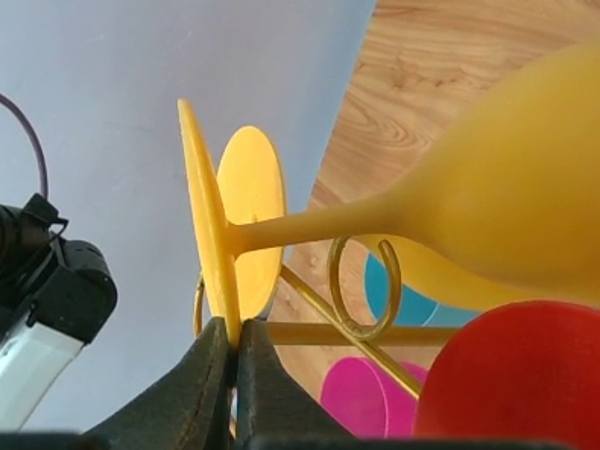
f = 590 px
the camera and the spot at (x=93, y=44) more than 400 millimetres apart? Yes.
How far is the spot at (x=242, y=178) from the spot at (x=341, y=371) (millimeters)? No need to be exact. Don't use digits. Two hundred eighty-two millimetres.
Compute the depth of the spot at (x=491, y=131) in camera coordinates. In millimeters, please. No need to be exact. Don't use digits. One hundred forty-one millimetres.
